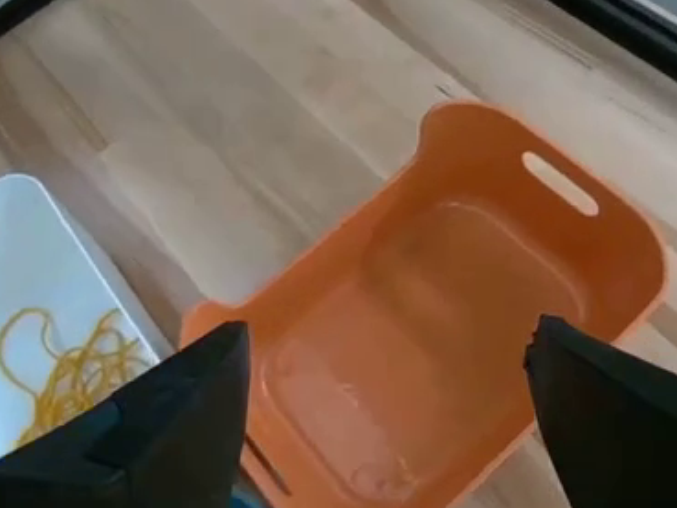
what depth is the spot at pixel 342,37 at
Give it in millimetres. -> roughly 446 mm
Which has the larger depth value, the spot at pixel 355,365 or the spot at pixel 586,463? -> the spot at pixel 355,365
What is the distance between the spot at pixel 674,132 and the spot at pixel 560,26, measured point to point? Give it in millimetres. -> roughly 111 mm
